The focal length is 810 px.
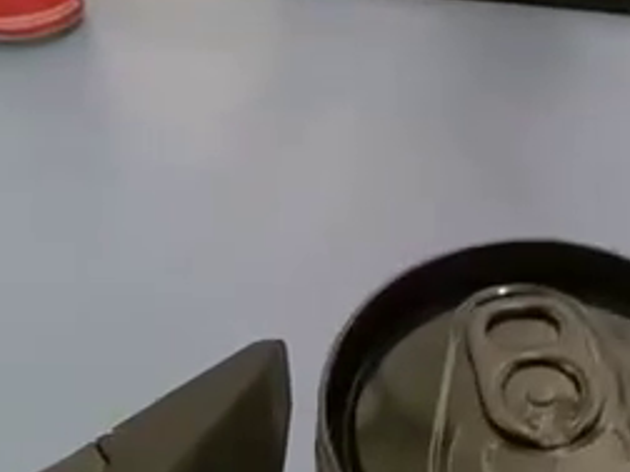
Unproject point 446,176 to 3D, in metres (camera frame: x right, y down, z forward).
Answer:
(0.063, -0.029, 0.384)

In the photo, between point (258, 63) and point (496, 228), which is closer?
point (496, 228)

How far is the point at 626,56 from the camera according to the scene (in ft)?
1.483

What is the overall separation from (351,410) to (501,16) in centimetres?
43.7

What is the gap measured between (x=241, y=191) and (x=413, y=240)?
88mm

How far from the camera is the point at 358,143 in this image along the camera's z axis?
0.410 metres

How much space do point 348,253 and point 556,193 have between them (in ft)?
0.333

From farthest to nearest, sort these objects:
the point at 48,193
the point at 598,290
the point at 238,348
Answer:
the point at 48,193 → the point at 238,348 → the point at 598,290

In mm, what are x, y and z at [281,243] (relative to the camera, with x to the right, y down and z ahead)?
(-13, 3, 362)

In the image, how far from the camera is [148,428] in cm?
8.5

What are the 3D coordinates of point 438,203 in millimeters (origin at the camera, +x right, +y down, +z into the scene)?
(57, -15, 371)

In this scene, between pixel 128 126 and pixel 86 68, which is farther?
pixel 86 68

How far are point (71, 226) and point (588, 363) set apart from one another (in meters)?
0.317

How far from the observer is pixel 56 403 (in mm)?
310

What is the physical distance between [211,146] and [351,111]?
2.89 inches

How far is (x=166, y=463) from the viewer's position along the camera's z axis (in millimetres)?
76

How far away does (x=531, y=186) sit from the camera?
0.373 meters

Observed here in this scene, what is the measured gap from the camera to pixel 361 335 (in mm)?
111

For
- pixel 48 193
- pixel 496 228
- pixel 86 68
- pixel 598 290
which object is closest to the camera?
pixel 598 290

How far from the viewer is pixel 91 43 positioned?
51.1cm

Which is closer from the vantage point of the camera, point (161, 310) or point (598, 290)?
point (598, 290)

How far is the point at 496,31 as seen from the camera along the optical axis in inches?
19.06

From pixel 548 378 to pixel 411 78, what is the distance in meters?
0.368
